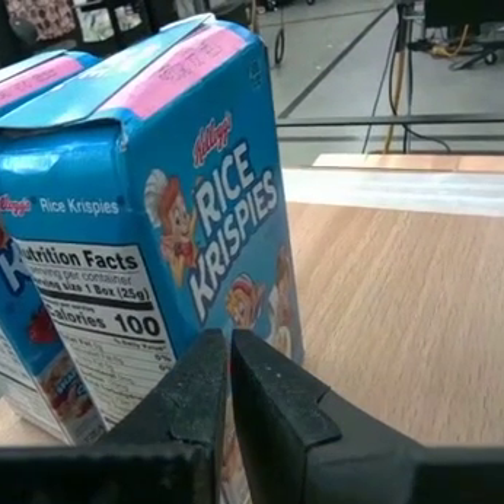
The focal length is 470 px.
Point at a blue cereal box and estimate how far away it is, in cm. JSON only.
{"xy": [133, 155], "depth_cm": 8.6}
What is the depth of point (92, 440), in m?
0.176
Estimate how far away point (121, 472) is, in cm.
3.5
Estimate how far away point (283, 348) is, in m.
0.162
